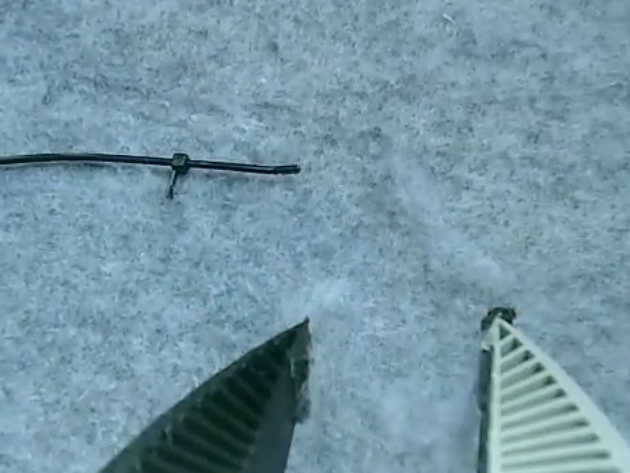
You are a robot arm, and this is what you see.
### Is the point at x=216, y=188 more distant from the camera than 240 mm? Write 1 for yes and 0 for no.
0

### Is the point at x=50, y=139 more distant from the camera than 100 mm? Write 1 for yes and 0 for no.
1

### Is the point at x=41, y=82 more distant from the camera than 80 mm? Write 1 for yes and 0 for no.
1

